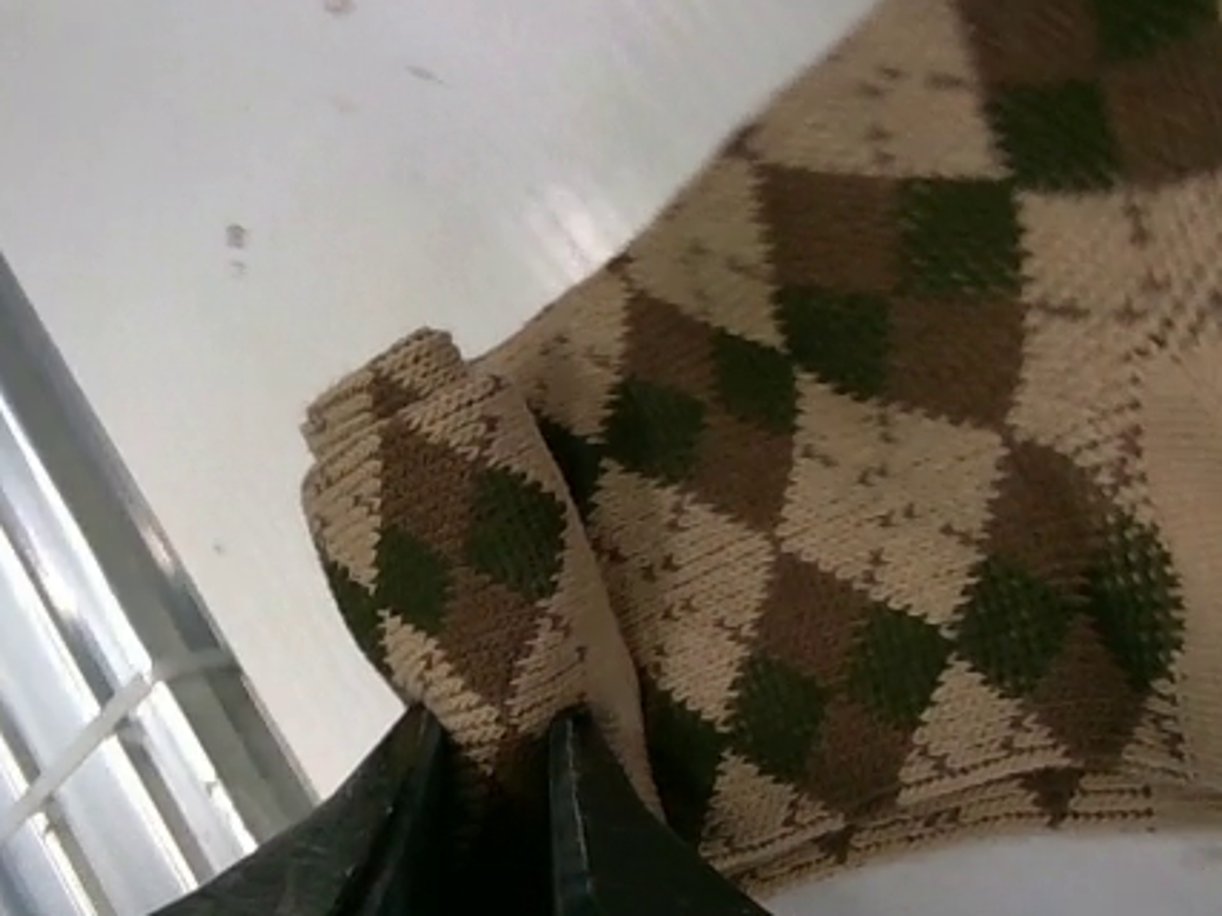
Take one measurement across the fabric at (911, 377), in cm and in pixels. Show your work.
Physical size ≈ 8.9 cm
Edges: (830, 59), (1027, 827)
Size in pixels = √((1027 - 830)² + (827 - 59)²) = 793 px
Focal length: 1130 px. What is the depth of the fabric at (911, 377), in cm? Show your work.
Distance from the camera = focal length · physical size / size in pixels = 1130 · 8.9 / 793 = 12.7 cm
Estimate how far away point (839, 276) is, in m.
0.124
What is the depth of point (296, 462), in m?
0.182
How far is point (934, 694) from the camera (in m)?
0.125
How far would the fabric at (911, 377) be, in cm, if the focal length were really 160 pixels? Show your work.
Distance from the camera = focal length · physical size / size in pixels = 160 · 8.9 / 793 = 1.8 cm
